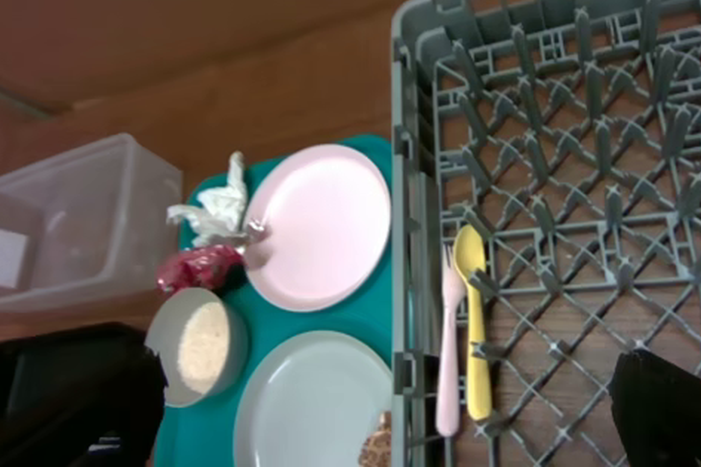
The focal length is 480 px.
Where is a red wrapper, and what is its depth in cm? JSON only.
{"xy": [194, 267], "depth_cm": 50.4}
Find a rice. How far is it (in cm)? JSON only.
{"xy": [205, 338], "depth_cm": 53.6}
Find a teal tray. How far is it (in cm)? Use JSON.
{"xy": [194, 436], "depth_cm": 51.3}
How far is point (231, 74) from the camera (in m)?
0.703
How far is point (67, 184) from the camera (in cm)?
68.0
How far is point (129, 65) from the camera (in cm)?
77.0
